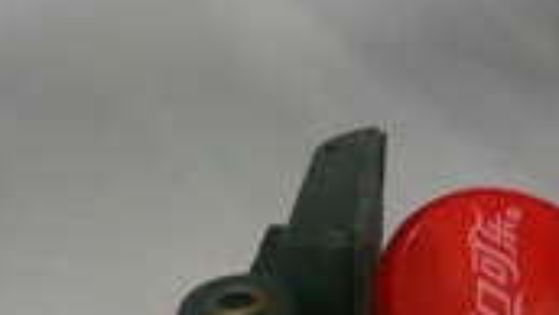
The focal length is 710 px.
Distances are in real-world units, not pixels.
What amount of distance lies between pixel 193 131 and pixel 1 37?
0.096 m

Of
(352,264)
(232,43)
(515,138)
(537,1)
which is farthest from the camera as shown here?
(232,43)

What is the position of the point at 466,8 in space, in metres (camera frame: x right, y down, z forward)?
(0.066, -0.053, 0.244)

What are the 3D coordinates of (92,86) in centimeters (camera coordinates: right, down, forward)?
(-6.4, -2.6, 26.7)

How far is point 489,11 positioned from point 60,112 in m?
0.154

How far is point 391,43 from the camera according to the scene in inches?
9.58

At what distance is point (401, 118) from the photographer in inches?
8.91

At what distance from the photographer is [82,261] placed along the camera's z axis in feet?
0.753

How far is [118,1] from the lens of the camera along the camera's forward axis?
288 millimetres

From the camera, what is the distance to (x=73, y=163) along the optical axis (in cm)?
25.1

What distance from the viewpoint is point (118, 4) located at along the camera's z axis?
286 mm

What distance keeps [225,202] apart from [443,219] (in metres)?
0.146

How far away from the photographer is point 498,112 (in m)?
0.218

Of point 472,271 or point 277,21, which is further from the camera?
point 277,21

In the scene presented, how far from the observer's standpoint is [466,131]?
0.218m

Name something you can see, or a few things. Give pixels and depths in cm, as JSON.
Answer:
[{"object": "red bottle cap", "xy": [498, 313], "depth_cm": 7.8}]

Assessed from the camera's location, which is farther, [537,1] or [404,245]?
[537,1]

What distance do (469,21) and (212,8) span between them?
0.097 metres
